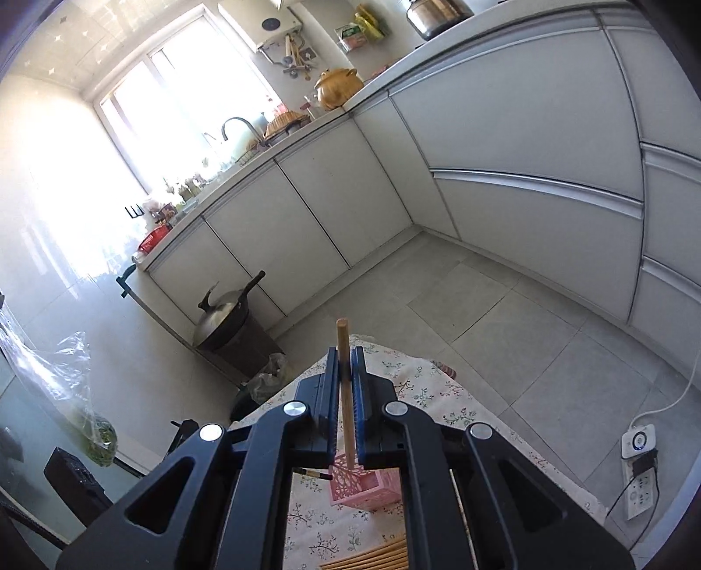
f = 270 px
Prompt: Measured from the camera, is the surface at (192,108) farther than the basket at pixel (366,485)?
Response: yes

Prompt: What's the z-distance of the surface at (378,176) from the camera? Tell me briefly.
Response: I'd say 47.6in.

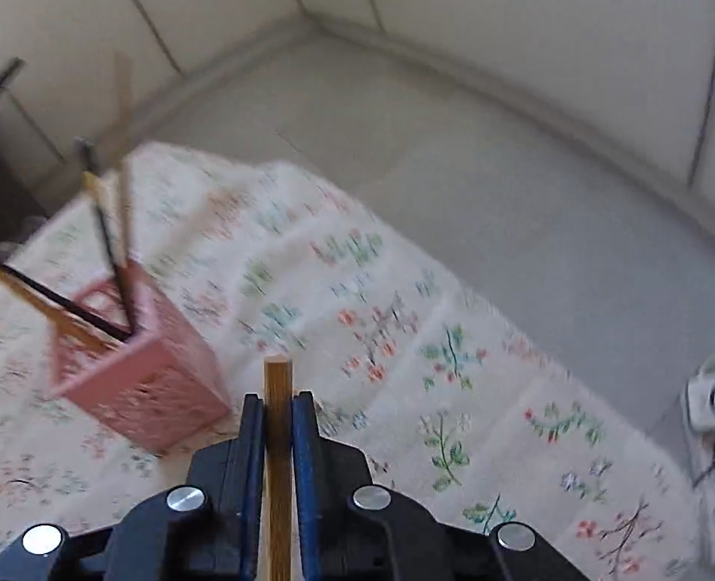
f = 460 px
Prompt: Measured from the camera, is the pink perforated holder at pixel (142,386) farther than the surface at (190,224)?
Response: no

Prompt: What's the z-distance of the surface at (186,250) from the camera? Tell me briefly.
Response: I'd say 16.0in.

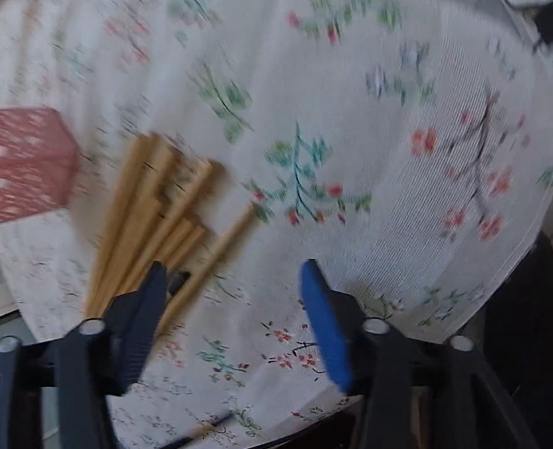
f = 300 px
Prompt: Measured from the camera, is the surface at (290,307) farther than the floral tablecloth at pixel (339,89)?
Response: yes

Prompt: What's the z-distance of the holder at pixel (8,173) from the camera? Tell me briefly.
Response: I'd say 5.9in.

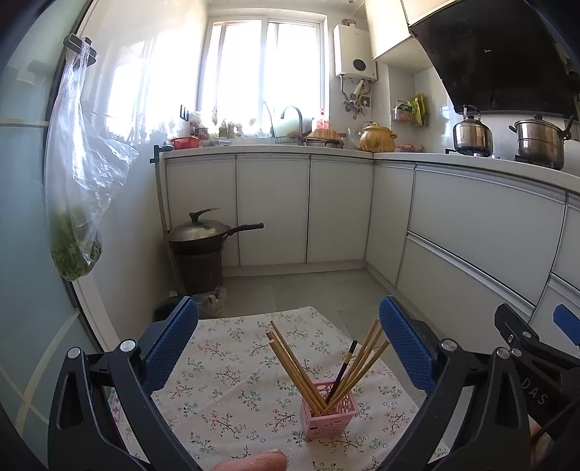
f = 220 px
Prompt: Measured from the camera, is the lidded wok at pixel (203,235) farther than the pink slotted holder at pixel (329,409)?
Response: yes

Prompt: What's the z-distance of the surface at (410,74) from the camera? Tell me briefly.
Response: I'd say 50.3in.

